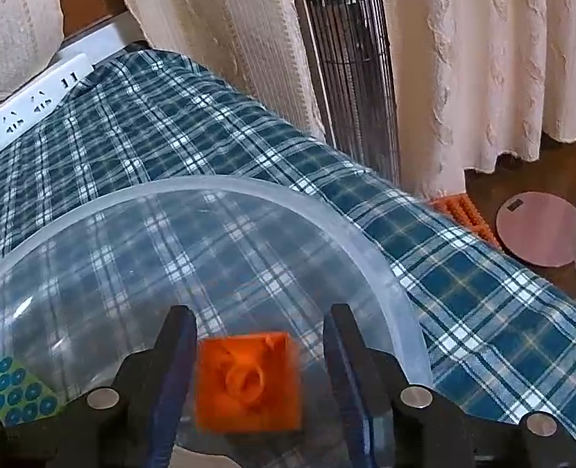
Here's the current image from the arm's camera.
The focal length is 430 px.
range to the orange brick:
135 millimeters.
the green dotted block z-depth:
153 millimeters.
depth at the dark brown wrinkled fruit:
Dark brown wrinkled fruit not found.
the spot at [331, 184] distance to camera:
223 millimeters.
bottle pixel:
Bottle not visible.
